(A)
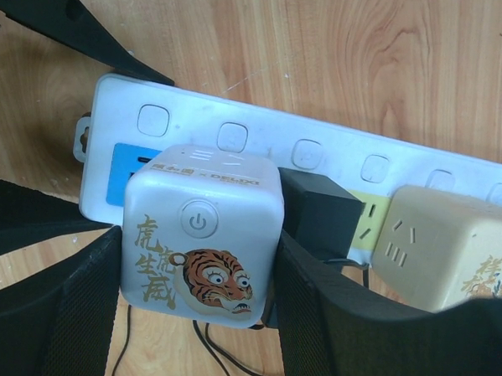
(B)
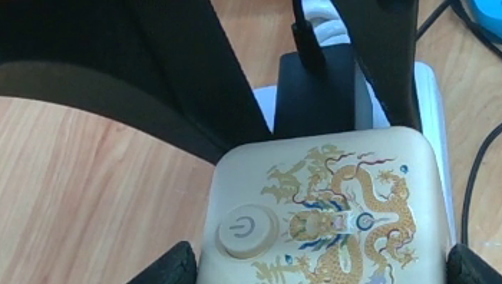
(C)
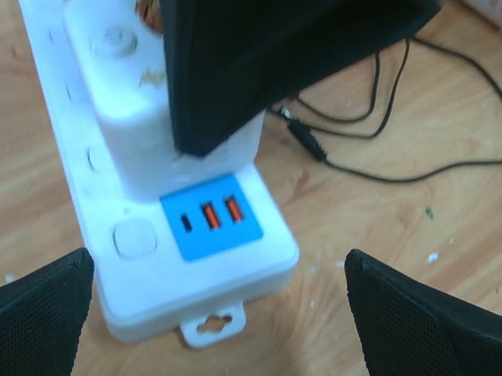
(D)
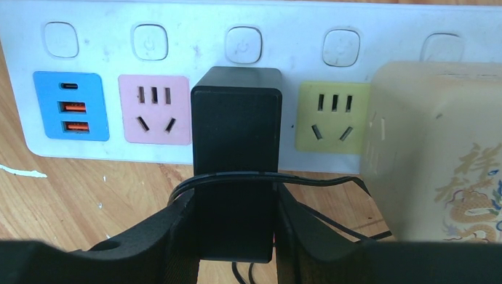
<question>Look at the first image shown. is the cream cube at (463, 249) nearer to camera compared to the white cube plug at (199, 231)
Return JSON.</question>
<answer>{"estimate": false}</answer>
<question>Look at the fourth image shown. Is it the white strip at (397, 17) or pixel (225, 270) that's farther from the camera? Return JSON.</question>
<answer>{"estimate": "pixel (225, 270)"}</answer>
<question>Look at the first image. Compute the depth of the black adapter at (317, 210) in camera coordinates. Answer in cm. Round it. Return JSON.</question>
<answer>{"estimate_cm": 16}</answer>
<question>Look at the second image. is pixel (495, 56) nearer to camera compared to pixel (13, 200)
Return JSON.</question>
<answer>{"estimate": true}</answer>
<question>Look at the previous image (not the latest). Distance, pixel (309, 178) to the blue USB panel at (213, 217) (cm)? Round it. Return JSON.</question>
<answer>{"estimate_cm": 8}</answer>
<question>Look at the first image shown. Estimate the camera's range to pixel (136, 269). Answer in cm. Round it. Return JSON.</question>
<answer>{"estimate_cm": 13}</answer>
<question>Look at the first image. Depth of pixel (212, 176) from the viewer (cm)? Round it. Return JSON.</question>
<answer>{"estimate_cm": 13}</answer>
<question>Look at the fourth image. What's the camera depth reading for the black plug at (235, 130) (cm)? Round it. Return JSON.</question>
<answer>{"estimate_cm": 11}</answer>
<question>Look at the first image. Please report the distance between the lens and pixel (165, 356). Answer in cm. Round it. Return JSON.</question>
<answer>{"estimate_cm": 26}</answer>
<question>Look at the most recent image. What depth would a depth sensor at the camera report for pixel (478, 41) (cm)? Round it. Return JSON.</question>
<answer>{"estimate_cm": 13}</answer>
